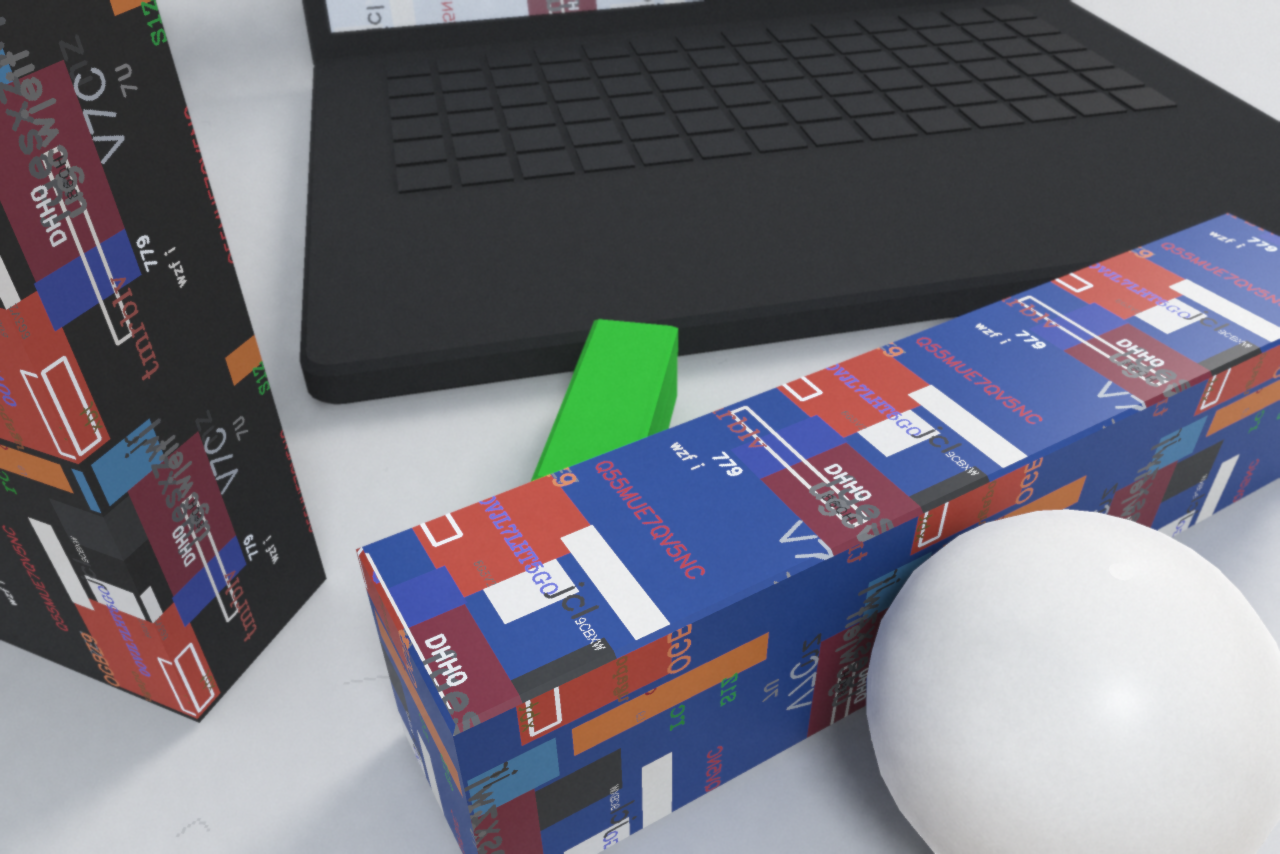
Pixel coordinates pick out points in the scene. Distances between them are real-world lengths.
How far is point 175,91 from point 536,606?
0.287 ft

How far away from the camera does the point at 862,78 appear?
15.10 inches

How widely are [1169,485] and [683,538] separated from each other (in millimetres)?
106

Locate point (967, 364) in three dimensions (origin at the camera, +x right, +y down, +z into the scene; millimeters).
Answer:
(58, -11, 187)

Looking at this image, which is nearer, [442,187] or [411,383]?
[411,383]

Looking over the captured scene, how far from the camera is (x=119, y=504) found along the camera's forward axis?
0.155 metres

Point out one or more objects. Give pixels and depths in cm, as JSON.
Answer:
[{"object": "ball", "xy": [1076, 695], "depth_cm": 12.6}]

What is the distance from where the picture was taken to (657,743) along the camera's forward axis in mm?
156

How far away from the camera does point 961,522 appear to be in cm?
16.6

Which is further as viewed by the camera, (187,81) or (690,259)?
(187,81)

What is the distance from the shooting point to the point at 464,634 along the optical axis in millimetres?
141

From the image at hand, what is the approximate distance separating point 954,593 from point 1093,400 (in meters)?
0.057

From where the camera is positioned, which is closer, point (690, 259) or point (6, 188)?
point (6, 188)

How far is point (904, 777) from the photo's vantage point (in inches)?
5.62

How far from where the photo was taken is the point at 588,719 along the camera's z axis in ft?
0.468

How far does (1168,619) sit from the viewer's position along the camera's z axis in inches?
5.08

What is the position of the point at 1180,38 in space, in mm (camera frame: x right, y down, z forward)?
(229, -165, 445)

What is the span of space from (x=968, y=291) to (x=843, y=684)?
137 mm
